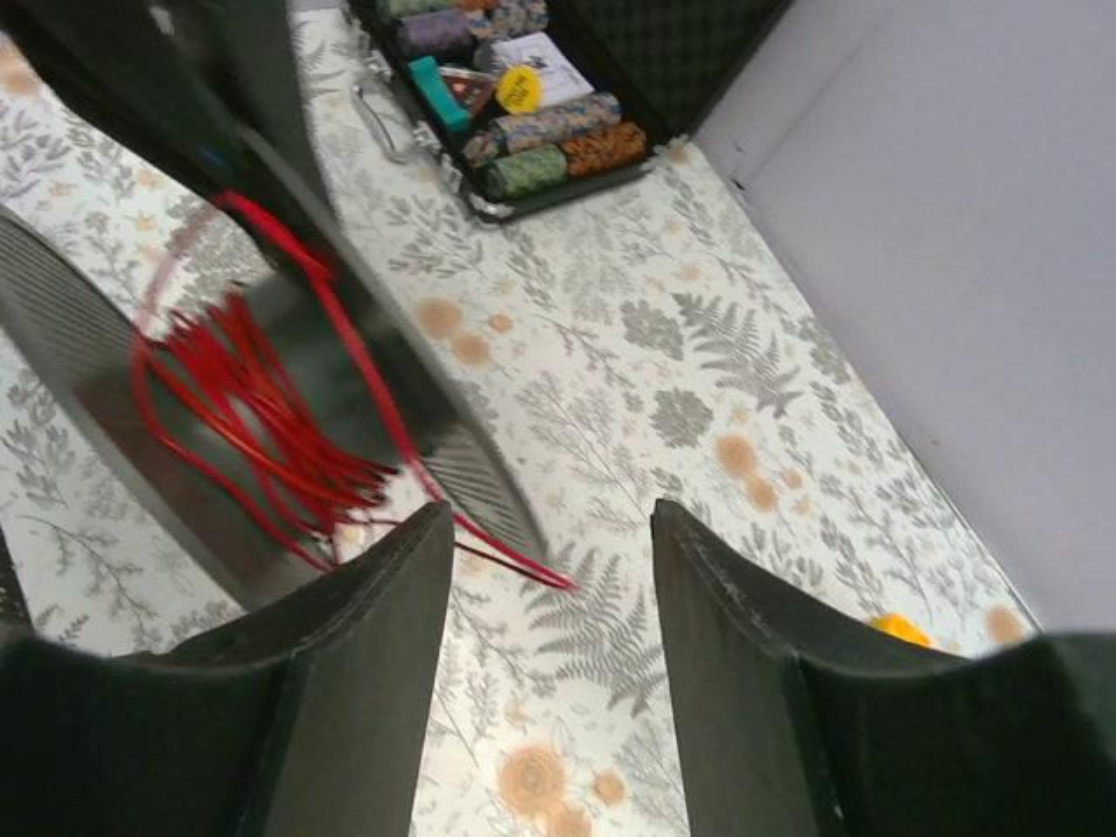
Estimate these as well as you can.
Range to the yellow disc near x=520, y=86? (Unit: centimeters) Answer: Close to 67.4 centimeters.
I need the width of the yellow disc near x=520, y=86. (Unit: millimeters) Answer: 44 millimeters, roughly.
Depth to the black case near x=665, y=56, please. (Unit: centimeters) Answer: Around 67.2 centimeters.
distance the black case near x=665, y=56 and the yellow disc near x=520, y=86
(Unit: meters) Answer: roughly 0.146 meters
